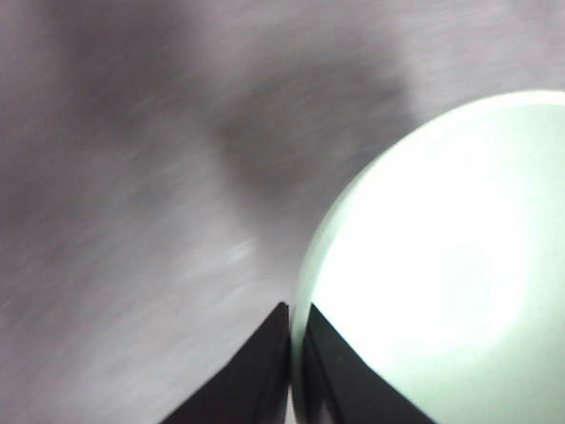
Weighing the bowl near (460, 269) against pixel (55, 67) for camera distance, the nearer is the bowl near (460, 269).
The straight-line distance between the bowl near (460, 269) and pixel (450, 304) is 0.015 m.
The distance between the lens and pixel (340, 107) is 0.274 m.
The z-distance from the camera to pixel (26, 306) is 0.220 m.
Looking through the camera, pixel (154, 292) is about 0.237 m away.
Pixel (507, 181) sits 0.156 m from the camera.
The front-to-back separation from pixel (450, 304) back to pixel (308, 140) is 0.092 m.
The actual distance between pixel (154, 292) and pixel (308, 140) is close to 0.127 m.
